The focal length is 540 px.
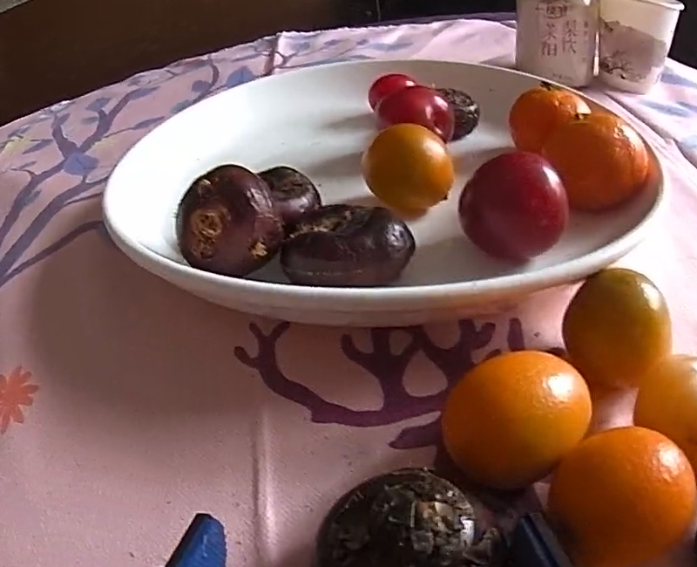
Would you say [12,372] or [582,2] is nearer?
[12,372]

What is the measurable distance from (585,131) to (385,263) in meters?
0.105

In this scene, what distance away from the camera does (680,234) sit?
224mm

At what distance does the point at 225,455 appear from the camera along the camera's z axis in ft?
0.495

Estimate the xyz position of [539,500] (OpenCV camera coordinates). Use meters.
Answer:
(0.052, 0.057, 0.129)

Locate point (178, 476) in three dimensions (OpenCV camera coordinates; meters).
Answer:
(-0.051, 0.056, 0.146)

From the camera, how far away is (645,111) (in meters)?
0.344

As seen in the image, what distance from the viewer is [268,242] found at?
0.184 meters

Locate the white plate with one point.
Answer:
[165, 253]

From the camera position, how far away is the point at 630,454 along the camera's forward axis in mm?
104

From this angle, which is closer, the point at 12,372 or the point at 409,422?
the point at 409,422

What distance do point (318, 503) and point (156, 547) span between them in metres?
0.048

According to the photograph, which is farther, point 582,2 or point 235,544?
point 582,2

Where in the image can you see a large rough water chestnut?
[409, 549]

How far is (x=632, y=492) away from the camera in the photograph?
98 mm

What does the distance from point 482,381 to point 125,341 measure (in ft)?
0.450

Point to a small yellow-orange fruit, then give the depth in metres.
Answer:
[407, 170], 0.212 metres

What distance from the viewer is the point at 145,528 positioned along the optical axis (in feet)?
0.438

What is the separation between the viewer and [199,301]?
0.683ft

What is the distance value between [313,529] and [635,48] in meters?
0.413

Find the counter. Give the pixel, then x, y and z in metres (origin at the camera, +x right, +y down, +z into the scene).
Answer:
[26,497], at (-0.108, 0.065, 0.143)
